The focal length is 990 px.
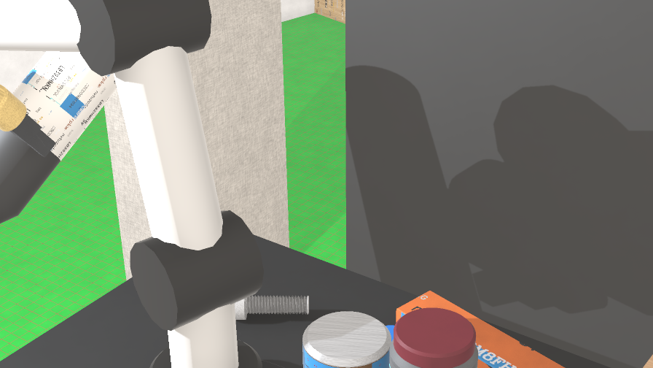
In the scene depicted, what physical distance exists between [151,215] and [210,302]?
0.288ft

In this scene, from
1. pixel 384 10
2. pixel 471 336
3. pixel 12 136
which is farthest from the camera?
pixel 384 10

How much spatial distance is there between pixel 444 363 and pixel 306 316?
30.8cm

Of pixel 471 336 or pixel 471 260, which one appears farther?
pixel 471 260

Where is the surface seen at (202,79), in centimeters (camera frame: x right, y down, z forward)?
(-29.1, -24.3, 231.8)

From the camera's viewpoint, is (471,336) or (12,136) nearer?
(471,336)

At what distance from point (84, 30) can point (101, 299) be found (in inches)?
14.80

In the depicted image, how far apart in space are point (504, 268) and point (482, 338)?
1.411ft

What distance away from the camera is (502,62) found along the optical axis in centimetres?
122.5

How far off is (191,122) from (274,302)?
0.281 metres

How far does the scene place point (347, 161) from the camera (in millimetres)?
1439

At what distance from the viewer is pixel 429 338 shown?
75.8cm

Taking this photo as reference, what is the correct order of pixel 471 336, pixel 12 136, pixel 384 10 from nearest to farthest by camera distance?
pixel 471 336, pixel 12 136, pixel 384 10

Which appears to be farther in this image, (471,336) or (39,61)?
(39,61)

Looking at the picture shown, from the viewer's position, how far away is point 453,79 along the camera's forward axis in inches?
50.27

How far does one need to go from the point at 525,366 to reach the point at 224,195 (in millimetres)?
1677

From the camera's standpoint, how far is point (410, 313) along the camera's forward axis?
787 millimetres

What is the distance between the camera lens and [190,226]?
0.814 meters

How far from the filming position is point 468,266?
1.384 m

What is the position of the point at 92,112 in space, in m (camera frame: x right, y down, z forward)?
(-0.267, -0.082, 1.132)

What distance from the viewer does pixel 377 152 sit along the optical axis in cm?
140.1

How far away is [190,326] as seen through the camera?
2.779 ft

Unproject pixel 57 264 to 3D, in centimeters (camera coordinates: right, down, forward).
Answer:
(-78.3, 23.4, 287.8)
